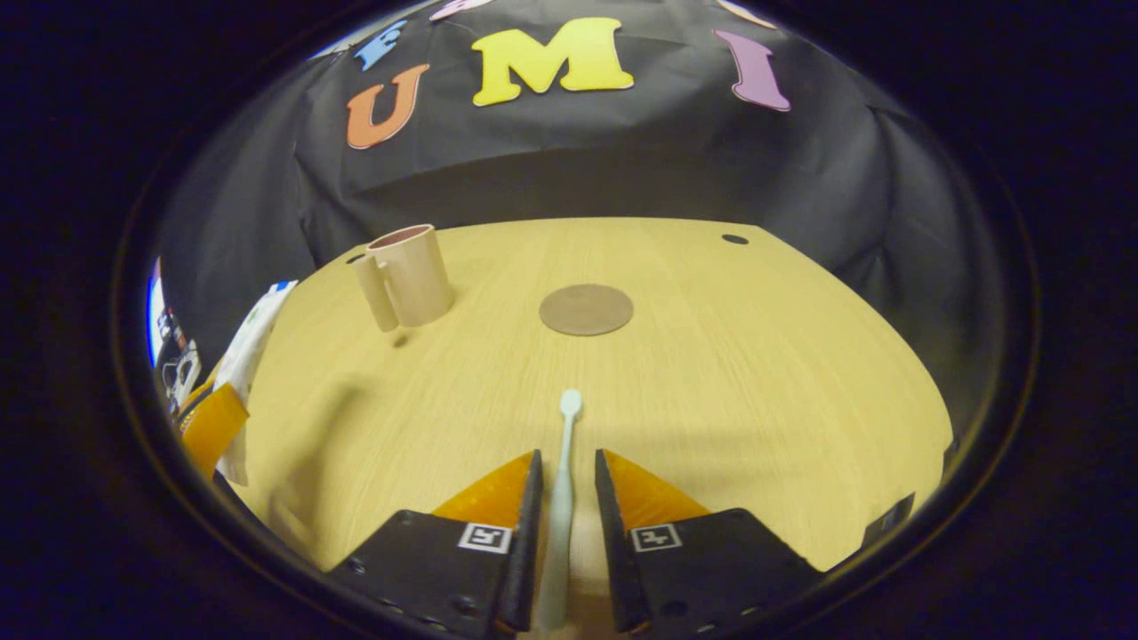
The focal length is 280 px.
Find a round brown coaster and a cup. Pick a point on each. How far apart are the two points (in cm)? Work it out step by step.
Round brown coaster: pixel (587, 309), depth ≈ 27.9 cm
Cup: pixel (401, 272), depth ≈ 23.6 cm
Offset in the image plane ≈ 18.5 cm
Depth offset = 27.9 - 23.6 = 4.3 cm
Straight-line distance = √(offset in the image plane² + depth offset²) = √(18.5² + 4.3²) = 19.0 cm
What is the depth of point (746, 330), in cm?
23.8
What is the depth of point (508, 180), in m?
0.536
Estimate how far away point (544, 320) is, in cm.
26.6
